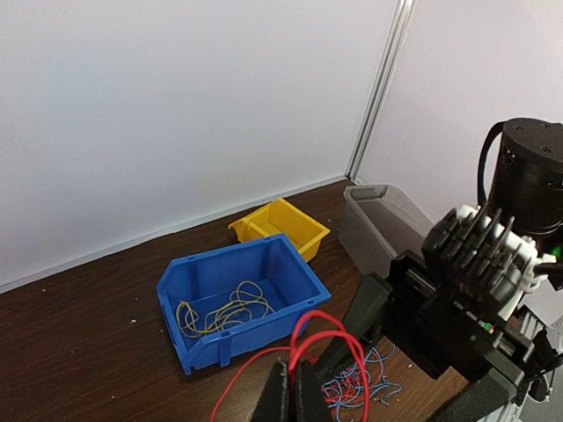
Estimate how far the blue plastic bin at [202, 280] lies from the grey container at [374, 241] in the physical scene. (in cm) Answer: 33.3 cm
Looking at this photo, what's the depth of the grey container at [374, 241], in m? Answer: 0.570 m
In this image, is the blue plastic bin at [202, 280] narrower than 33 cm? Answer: Yes
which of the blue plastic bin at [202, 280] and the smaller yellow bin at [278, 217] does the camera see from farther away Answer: The smaller yellow bin
